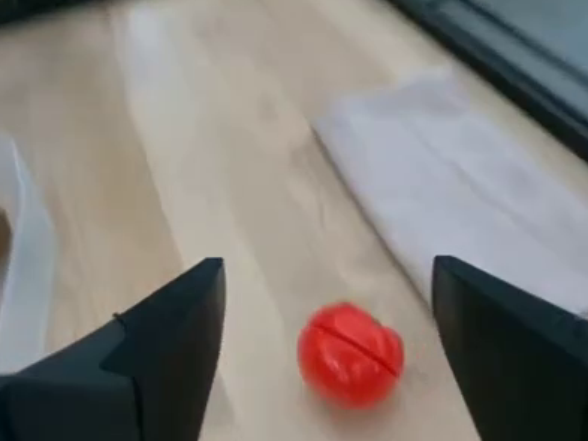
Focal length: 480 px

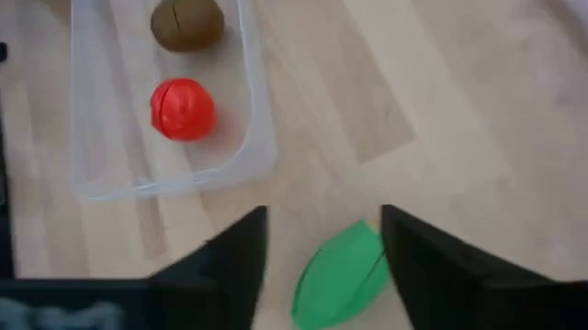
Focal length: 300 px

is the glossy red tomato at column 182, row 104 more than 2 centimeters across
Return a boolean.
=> True
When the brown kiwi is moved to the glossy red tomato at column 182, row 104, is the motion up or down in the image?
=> Down.
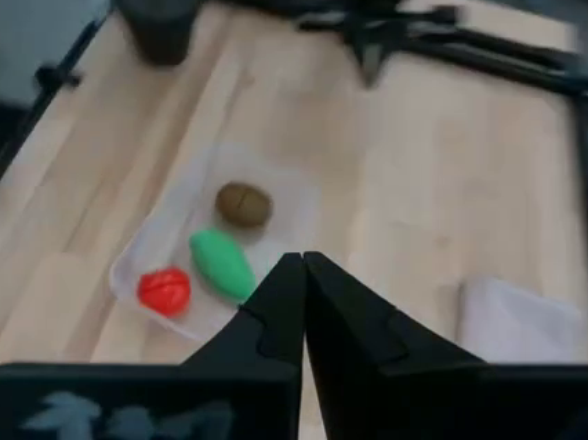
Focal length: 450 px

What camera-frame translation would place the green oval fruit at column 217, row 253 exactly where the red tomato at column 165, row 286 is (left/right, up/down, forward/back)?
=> 4.8 centimeters left, 2.8 centimeters down, 2.7 centimeters back.
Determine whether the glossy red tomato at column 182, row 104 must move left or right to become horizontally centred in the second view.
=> Right.
